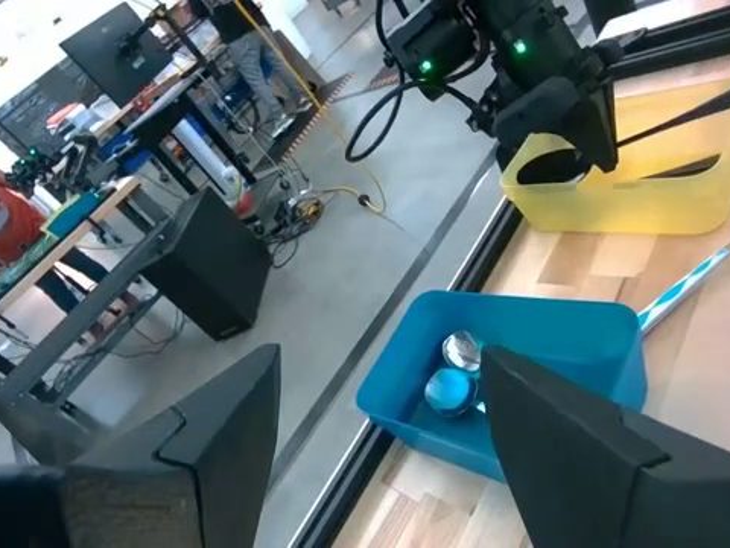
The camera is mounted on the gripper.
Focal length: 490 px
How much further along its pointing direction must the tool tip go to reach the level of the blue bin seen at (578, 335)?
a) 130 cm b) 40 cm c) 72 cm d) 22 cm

d) 22 cm

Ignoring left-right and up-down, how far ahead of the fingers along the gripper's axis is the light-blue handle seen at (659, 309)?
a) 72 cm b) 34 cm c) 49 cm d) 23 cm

d) 23 cm

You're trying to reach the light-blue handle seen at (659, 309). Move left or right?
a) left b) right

b) right

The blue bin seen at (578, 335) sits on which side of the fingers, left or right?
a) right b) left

a) right

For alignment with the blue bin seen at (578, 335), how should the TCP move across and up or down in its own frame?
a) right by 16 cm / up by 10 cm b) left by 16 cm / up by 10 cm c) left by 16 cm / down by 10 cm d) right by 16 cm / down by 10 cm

d) right by 16 cm / down by 10 cm

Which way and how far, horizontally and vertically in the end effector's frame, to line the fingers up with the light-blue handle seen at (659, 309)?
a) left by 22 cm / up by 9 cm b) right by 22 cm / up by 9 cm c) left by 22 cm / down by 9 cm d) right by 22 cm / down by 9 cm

d) right by 22 cm / down by 9 cm

